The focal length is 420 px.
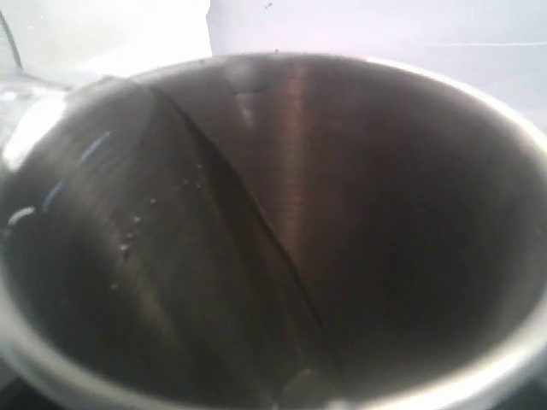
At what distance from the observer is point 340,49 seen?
2.073ft

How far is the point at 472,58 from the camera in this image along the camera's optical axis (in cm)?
57.4

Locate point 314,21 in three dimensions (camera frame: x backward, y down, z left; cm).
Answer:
(-64.9, -25.2, -6.5)

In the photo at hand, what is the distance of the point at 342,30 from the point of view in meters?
0.633

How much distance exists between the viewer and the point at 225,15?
702 mm

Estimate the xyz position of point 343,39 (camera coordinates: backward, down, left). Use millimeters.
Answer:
(-632, -219, -106)

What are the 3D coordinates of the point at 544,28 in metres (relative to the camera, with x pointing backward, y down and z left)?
(-0.550, -0.204, -0.353)

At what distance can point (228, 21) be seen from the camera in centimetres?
69.9

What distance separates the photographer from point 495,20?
1.868ft

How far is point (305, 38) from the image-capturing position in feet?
2.139

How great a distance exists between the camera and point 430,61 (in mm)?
589

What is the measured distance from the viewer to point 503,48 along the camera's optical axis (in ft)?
1.848
